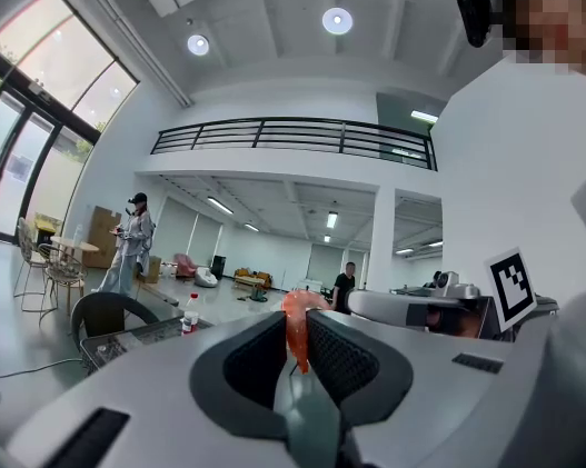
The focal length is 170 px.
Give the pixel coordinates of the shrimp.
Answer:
(296, 316)

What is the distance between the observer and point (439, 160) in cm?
180.6

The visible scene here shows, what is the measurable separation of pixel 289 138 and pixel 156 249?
14.140ft

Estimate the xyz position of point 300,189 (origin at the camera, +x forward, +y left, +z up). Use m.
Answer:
(3.049, -0.144, 0.822)

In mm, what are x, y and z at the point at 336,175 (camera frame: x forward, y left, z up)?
(2074, -560, 761)

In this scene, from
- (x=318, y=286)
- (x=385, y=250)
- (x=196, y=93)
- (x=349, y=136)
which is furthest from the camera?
(x=318, y=286)

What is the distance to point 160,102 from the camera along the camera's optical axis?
2.748m

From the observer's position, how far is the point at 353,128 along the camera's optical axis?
238.4cm

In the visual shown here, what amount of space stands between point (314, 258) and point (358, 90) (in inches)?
195.69

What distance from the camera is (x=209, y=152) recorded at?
250.5 cm

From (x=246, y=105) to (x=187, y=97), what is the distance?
6.085ft

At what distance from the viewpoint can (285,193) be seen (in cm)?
332.0

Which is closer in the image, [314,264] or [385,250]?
[385,250]

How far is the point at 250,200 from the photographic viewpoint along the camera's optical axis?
4086 mm

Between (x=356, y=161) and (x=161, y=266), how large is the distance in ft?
16.746

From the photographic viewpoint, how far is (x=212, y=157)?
247.1cm

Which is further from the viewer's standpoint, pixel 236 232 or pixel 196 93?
pixel 236 232

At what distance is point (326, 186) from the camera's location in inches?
106.93
